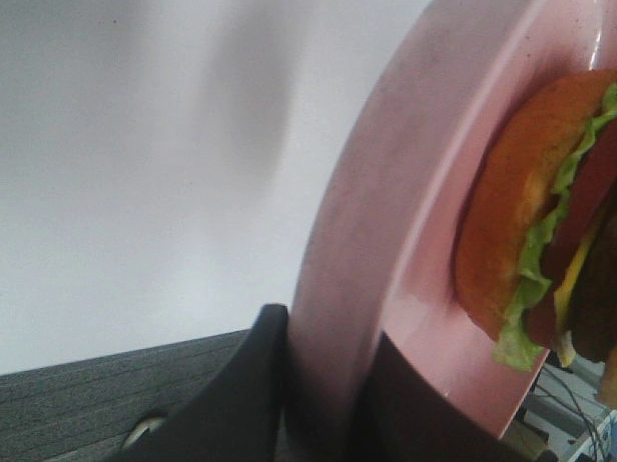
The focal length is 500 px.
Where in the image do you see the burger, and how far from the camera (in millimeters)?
(543, 219), 134 millimeters

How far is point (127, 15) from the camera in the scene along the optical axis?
0.541ft

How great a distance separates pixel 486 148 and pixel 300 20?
11.9 cm

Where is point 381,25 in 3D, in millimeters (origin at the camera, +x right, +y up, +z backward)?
(39, 110, -264)

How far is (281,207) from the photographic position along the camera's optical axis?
253 millimetres

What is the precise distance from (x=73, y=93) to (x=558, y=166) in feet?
0.48

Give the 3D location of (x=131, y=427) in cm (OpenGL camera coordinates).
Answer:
(-39.7, -44.2, -115.9)

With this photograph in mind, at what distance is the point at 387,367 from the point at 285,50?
0.568ft

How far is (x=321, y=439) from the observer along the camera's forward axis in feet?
0.28

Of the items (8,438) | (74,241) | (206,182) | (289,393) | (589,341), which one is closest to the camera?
(289,393)

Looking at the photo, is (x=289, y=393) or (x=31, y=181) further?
(x=31, y=181)

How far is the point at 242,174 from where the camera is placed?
22.8 centimetres

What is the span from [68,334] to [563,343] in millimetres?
169

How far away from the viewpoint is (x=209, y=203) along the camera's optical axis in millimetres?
219

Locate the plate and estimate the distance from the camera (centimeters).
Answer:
(393, 240), 7.3 centimeters

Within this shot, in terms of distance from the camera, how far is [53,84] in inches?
6.16

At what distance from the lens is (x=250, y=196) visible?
0.23 metres

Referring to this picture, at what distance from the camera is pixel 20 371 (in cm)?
19.0

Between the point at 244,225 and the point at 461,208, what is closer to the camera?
the point at 461,208
